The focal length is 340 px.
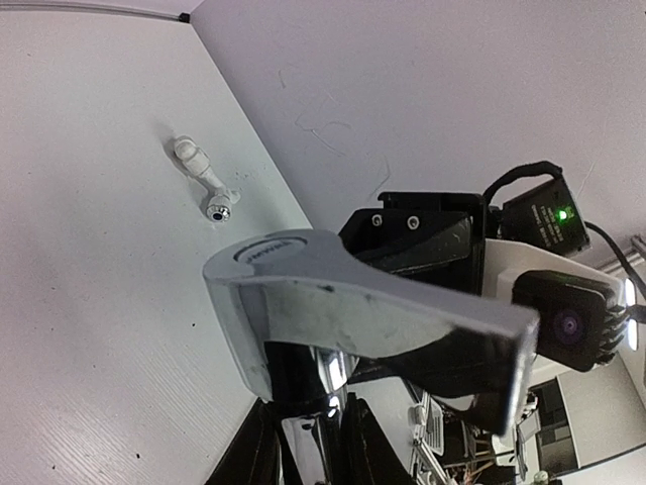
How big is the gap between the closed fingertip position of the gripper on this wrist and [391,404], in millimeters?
800

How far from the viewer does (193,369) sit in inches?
15.63

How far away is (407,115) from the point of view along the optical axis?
687 mm

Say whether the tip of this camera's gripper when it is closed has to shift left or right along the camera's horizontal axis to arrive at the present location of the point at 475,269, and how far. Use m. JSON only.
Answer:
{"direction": "right", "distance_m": 0.081}

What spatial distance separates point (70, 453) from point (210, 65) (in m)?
0.77

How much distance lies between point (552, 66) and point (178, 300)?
81.1 centimetres

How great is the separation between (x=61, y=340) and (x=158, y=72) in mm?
495

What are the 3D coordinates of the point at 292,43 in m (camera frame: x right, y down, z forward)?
(-0.050, -0.433, 0.692)

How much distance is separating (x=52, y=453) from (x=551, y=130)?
0.94 metres

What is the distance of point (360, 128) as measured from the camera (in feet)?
2.39

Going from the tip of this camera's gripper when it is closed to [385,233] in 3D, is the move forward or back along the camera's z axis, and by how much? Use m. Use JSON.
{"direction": "forward", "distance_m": 0.080}

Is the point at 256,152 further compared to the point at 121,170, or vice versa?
the point at 256,152

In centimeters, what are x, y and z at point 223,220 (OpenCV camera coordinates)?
(-14.4, -2.5, 53.2)

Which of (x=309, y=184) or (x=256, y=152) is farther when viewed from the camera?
(x=309, y=184)

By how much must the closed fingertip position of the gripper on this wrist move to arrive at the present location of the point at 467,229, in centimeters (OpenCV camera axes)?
(7.1, -5.5, 5.5)

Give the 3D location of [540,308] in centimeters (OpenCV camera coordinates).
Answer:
(10.1, 3.2, 12.8)

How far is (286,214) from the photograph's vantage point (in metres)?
0.73

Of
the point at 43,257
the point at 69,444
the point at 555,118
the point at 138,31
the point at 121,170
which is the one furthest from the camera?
the point at 555,118

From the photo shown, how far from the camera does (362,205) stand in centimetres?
79.8

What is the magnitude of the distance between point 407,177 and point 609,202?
504 millimetres

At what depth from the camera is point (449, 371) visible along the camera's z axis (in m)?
0.06

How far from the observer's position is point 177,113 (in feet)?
1.82

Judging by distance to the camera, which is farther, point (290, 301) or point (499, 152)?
point (499, 152)

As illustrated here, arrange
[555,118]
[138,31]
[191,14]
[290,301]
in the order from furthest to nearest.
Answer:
[191,14]
[555,118]
[138,31]
[290,301]

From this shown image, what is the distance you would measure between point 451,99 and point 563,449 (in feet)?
18.14

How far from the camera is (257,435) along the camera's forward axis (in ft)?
0.21

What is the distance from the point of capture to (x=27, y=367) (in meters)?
0.23
